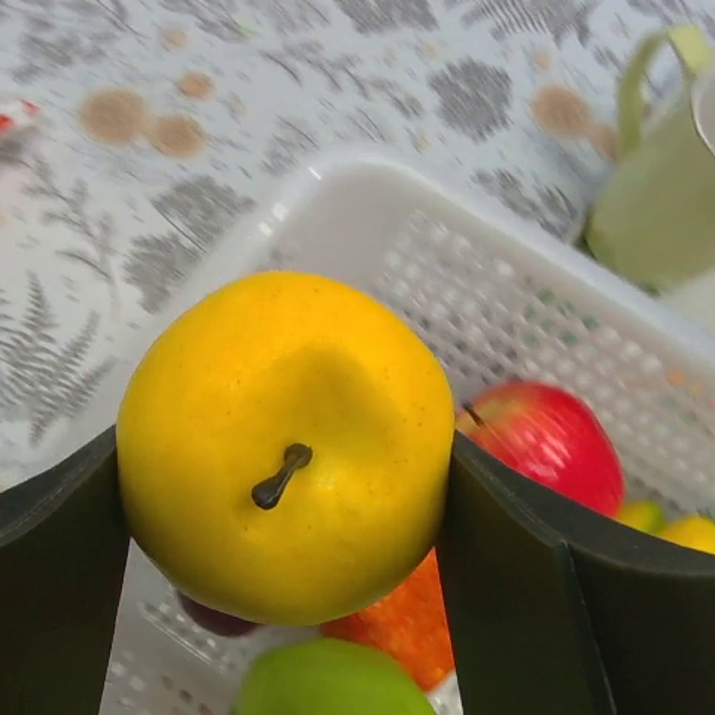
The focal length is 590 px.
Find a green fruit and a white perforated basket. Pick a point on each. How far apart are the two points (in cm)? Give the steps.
Green fruit: pixel (325, 677), depth ≈ 19.5 cm
White perforated basket: pixel (507, 304), depth ≈ 26.1 cm
Gap across the image ≈ 15.6 cm
Depth gap = 26.1 - 19.5 = 6.6 cm
Straight-line distance = sqrt(gap across the image^2 + depth gap^2) = sqrt(15.6^2 + 6.6^2) = 16.9 cm
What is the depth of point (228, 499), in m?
0.108
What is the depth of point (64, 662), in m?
0.093
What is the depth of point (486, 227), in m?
0.235
